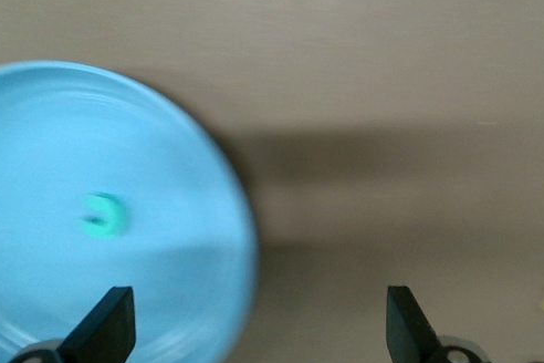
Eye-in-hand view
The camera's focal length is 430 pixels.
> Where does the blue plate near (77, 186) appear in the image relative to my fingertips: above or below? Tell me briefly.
In the image, the blue plate near (77, 186) is above the fingertips.
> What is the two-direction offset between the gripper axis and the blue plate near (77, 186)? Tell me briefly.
10.9 centimetres left and 2.5 centimetres up should do it.
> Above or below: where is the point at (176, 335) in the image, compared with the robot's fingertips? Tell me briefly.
The point at (176, 335) appears below the robot's fingertips in the image.
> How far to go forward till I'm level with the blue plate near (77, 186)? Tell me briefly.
Estimated 7.9 centimetres.
